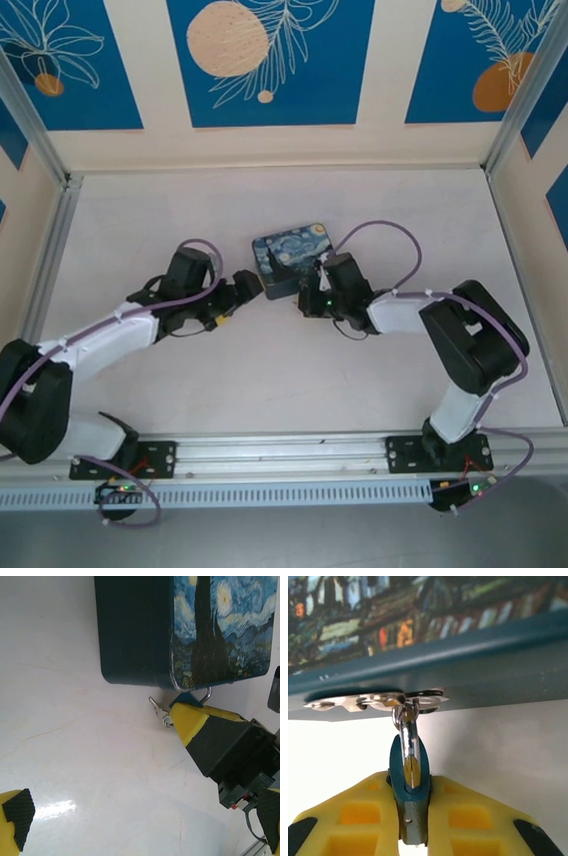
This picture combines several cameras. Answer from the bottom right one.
Question: Report the small metal fitting seen at (374, 698)'s offset above or below the gripper's aim line in the end effector's frame. [centimeters] Leave out the unit. Use signs: + is down.
Answer: -4.5

Question: Distance, please: fingertips to the key seen at (409, 771). [centimeters] Leave out the unit.
Answer: 3.2

Question: Which way is the small metal fitting seen at (374, 698) from the fingertips, left or right, and how far (centimeters)? Leave out the unit. Positive means left.
Answer: +1.0

